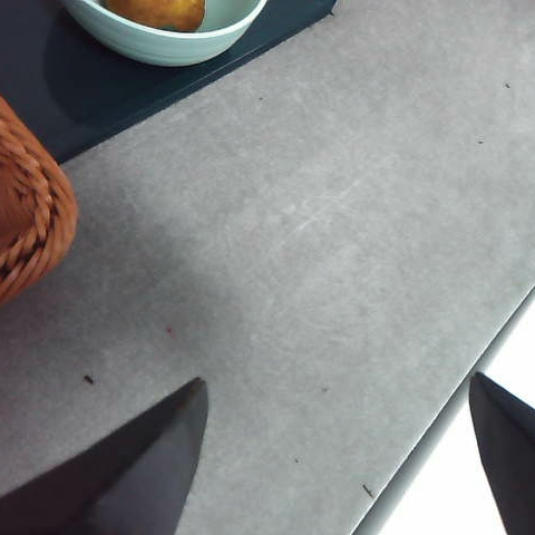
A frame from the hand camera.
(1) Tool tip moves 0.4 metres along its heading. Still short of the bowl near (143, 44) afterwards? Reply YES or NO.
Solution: NO
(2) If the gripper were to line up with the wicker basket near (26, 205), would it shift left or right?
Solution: left
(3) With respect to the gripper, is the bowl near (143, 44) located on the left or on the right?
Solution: left
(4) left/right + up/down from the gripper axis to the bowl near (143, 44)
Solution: 4.0 inches to the left / 3.4 inches up
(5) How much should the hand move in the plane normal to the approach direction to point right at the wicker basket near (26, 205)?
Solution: 5.0 inches to the left / 0.9 inches up
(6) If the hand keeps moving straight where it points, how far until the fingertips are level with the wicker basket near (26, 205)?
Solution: 3.7 inches
